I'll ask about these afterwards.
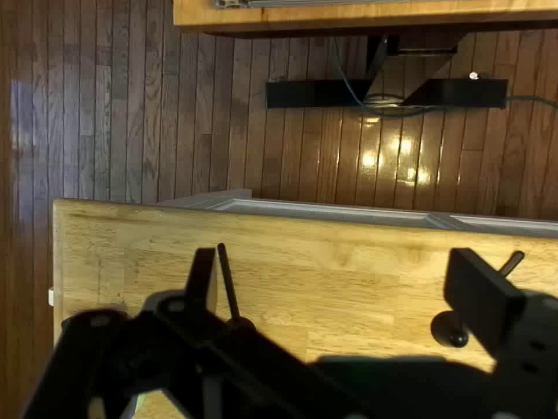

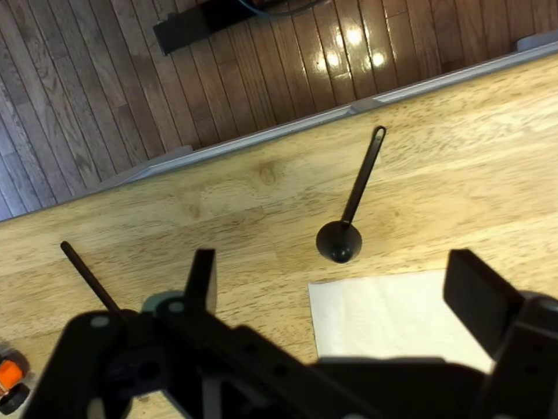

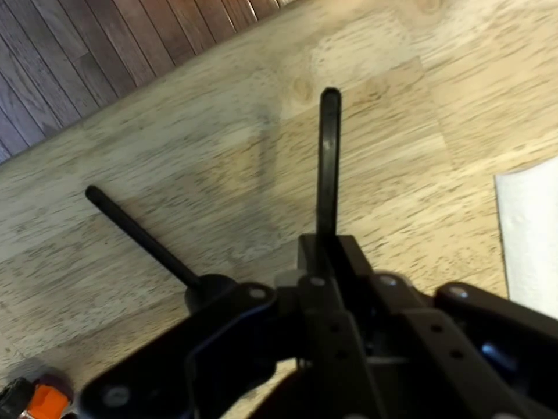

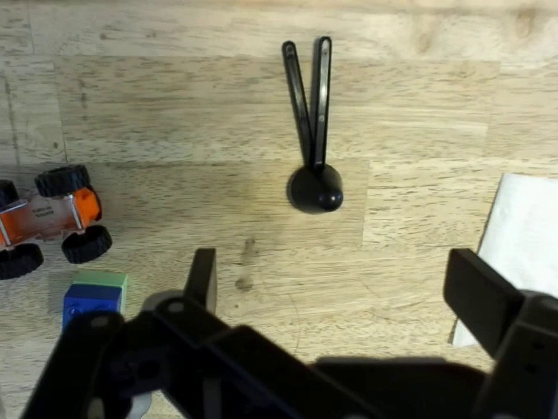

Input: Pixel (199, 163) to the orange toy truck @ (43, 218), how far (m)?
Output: 0.10
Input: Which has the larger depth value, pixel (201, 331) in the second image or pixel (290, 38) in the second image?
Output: pixel (290, 38) in the second image
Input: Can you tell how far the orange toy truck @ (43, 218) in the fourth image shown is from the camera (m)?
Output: 0.24
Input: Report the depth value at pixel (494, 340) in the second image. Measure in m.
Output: 0.13
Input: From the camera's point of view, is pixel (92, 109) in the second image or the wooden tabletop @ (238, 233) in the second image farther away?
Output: pixel (92, 109) in the second image
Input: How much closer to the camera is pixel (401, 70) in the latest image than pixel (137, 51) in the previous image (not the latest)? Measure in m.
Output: 0.79
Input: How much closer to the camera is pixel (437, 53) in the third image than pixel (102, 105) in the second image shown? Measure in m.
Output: 1.07
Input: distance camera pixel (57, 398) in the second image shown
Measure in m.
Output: 0.08
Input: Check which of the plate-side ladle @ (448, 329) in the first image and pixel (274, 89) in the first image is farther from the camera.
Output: pixel (274, 89) in the first image
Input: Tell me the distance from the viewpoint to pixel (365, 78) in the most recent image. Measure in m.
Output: 0.28
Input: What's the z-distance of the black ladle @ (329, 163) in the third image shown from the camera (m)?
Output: 0.17
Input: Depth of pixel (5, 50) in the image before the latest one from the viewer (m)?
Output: 1.05
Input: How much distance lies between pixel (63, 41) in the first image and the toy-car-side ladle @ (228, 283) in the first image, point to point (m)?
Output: 1.38
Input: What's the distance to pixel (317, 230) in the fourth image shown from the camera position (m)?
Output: 0.31
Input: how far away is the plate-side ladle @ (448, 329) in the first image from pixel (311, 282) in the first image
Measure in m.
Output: 0.13
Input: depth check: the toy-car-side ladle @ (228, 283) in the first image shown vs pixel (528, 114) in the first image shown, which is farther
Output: pixel (528, 114) in the first image shown
